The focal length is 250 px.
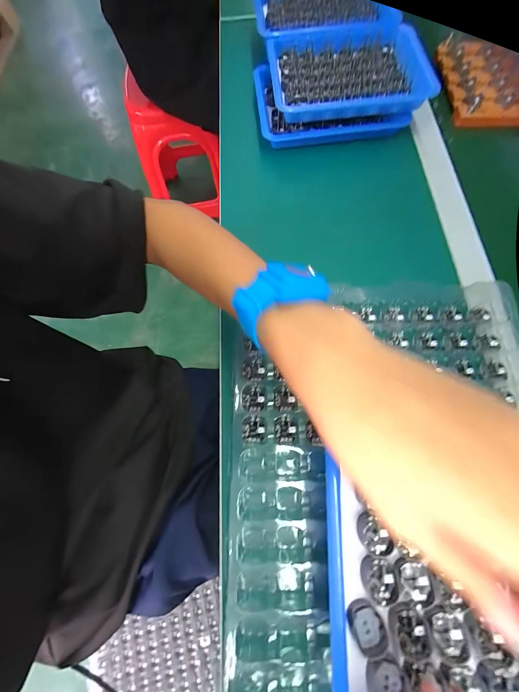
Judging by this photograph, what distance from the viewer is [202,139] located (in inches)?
33.52

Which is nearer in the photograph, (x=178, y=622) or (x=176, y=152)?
(x=178, y=622)

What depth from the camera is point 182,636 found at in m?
0.62

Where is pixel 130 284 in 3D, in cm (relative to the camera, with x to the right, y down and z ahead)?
(-12.1, -5.8, 23.8)

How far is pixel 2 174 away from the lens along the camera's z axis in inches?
6.16

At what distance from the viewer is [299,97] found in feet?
1.16

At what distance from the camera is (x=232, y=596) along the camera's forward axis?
0.670 feet

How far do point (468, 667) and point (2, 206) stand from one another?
435 millimetres

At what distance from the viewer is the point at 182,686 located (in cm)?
58.7

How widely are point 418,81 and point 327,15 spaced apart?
0.21m

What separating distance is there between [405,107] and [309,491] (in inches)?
19.31

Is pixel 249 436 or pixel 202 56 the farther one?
pixel 202 56

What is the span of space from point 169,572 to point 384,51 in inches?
28.93

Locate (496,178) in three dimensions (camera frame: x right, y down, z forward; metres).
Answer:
(0.707, -0.499, 0.754)

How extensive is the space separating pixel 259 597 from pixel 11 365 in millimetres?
289

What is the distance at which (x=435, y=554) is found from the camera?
10.8cm

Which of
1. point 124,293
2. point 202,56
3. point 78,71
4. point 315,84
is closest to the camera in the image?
point 124,293

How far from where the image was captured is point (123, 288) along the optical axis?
241 millimetres

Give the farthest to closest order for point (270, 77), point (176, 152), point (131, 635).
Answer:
point (176, 152)
point (131, 635)
point (270, 77)

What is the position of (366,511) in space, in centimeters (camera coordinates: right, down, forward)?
(9.0, 13.9, 21.3)

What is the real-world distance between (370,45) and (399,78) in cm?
7.2

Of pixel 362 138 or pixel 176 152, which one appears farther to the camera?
pixel 176 152

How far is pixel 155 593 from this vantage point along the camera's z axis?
280 mm
